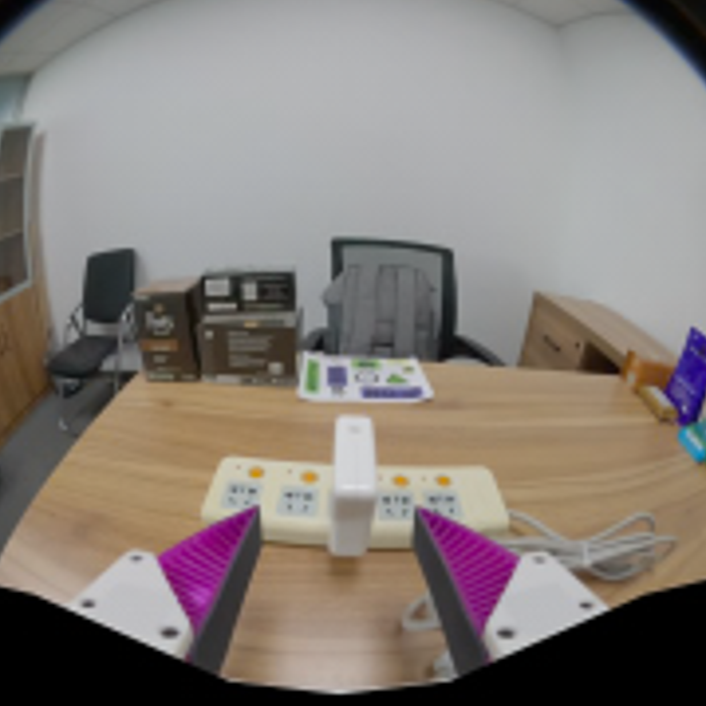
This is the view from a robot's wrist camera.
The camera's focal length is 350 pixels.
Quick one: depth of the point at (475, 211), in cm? About 149.2 cm from the camera.
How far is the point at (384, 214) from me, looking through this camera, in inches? Approximately 58.7 in.
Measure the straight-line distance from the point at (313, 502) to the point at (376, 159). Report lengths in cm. It comes to 150.7 cm.
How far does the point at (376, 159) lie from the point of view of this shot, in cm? 138.3 cm.
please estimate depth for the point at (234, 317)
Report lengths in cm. Its depth is about 44.5 cm.
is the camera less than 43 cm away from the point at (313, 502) Yes
